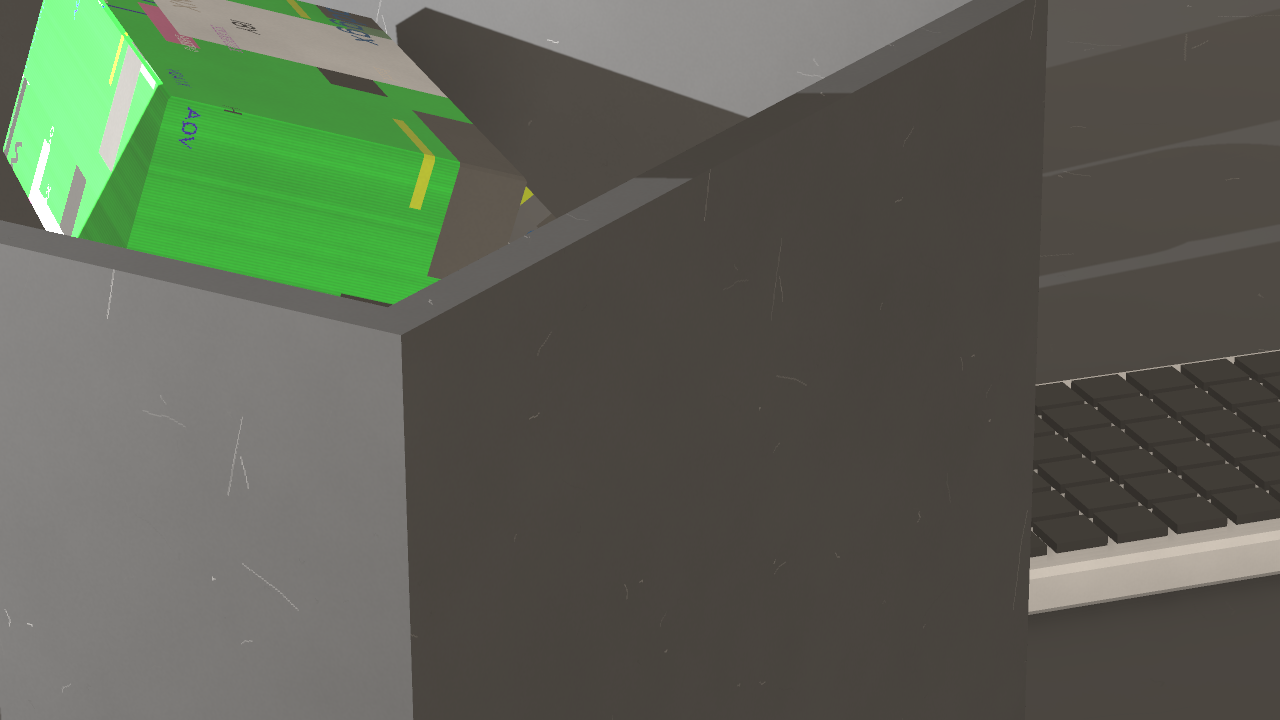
I'd like to know the distance between point (1071,340) and the box at (255,145). [inches] Reply in plain English. -> The Euclidean distance from point (1071,340) to the box at (255,145) measures 20.1 inches.
Point (1071,340) — depth? [inches] Reply in plain English. -> Point (1071,340) is at a depth of 51.3 inches.
Estimate the extra distance from the camera to point (1239,387) compared with point (858,701). [inches] Reply in plain English. -> From the camera, point (1239,387) is more distant than point (858,701) by 12.7 inches.
distance camera the box at (255,145)
[inches] Reply in plain English. -> In camera coordinates, the box at (255,145) has a depth of 33.3 inches.
Which would the camera see as farther away: point (1170,59) or point (16,211)? Reply in plain English. -> Out of point (1170,59) and point (16,211), the one further from the camera is point (1170,59).
Of point (385,203) and point (1154,105), which has the smaller depth? Reply in plain English. -> Between point (385,203) and point (1154,105), the one more in the foreground is point (385,203).
Find the distance between point (858,701) and point (1170,59). [inches] Reply in plain English. -> The Euclidean distance from point (858,701) to point (1170,59) measures 29.3 inches.
